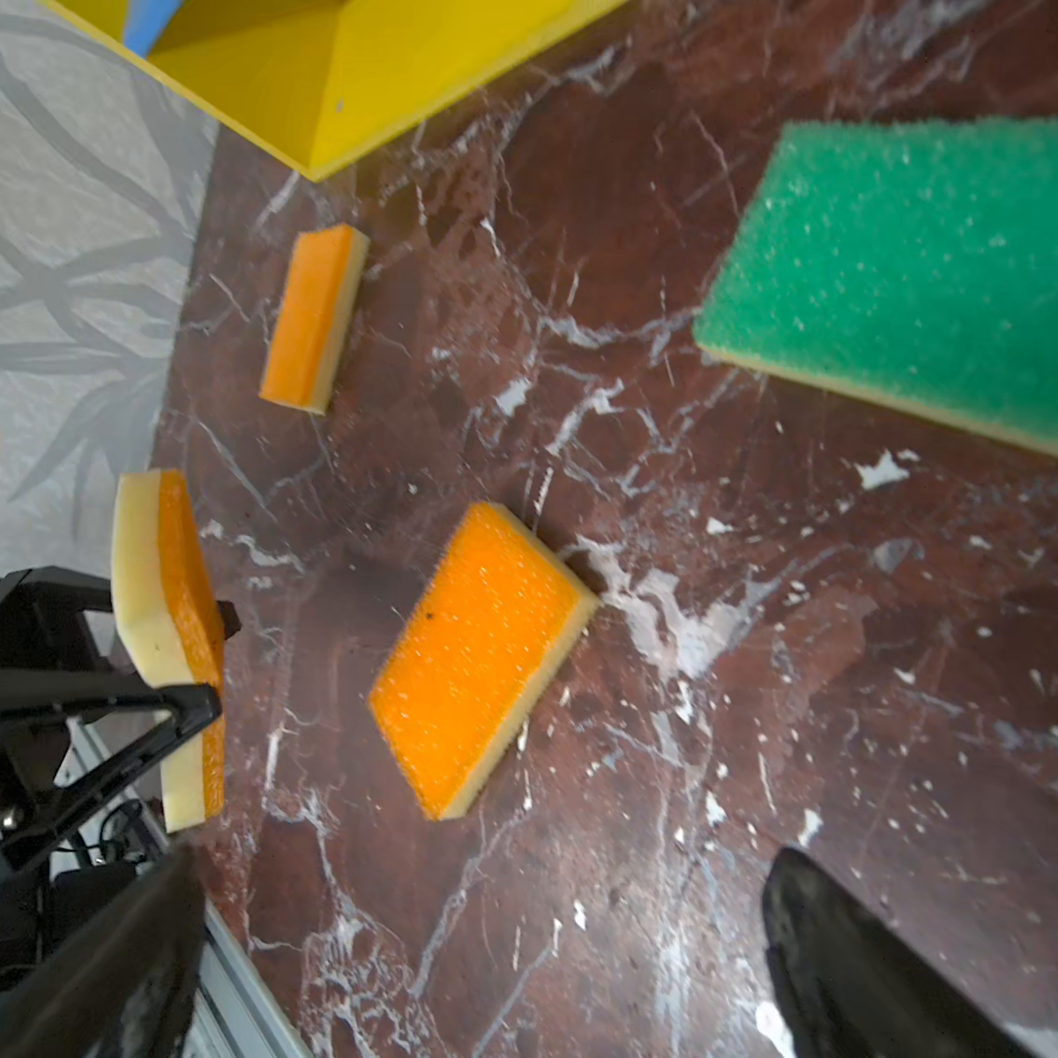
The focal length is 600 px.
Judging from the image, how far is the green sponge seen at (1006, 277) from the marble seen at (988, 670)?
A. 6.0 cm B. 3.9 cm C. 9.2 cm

C

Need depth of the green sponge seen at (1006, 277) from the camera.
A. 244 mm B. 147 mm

B

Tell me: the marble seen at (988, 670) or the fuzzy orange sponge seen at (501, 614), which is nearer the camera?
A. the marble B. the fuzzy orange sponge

A

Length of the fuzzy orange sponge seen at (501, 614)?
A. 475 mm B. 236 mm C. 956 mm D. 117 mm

D

